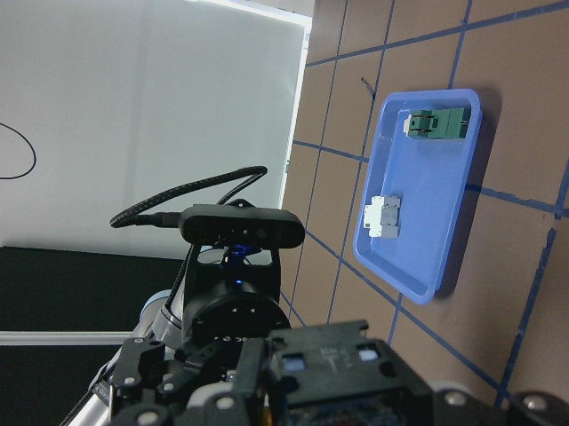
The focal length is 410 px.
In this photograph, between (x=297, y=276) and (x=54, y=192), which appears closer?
(x=297, y=276)

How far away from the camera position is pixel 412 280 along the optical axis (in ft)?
2.31

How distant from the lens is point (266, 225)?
270 mm

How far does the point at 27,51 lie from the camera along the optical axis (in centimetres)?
183.3

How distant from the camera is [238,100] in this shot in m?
2.12

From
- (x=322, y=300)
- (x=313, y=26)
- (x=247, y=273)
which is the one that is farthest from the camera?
(x=313, y=26)

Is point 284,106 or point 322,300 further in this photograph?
point 284,106

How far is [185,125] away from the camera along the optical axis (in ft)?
6.83

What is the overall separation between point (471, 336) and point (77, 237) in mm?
1988

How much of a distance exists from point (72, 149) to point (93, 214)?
13.01 inches

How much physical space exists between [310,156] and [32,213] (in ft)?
5.05

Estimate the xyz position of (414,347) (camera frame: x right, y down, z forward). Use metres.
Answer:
(0.215, 0.225, 0.692)

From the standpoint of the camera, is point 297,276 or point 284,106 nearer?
point 297,276

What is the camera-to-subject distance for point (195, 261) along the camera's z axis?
28.8cm

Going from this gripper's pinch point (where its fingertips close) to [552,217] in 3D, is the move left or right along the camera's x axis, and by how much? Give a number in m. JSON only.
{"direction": "right", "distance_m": 0.300}

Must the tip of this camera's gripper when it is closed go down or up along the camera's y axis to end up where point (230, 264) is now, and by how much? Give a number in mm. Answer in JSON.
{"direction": "up", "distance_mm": 24}

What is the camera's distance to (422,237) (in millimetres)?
698

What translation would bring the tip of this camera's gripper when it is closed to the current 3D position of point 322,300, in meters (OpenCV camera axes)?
(0.079, 0.163, 0.882)

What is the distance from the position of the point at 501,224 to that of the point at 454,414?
510 millimetres

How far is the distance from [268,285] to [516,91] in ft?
1.51

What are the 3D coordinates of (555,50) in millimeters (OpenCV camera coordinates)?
(326, -198, 498)

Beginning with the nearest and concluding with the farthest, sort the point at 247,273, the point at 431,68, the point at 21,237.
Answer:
the point at 247,273, the point at 431,68, the point at 21,237

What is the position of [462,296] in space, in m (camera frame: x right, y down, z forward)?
(0.258, 0.123, 0.604)

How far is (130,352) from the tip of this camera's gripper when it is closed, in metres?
0.11

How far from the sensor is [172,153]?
6.887ft

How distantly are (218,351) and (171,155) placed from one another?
1994 millimetres

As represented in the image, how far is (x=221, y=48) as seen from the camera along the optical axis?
6.699 feet
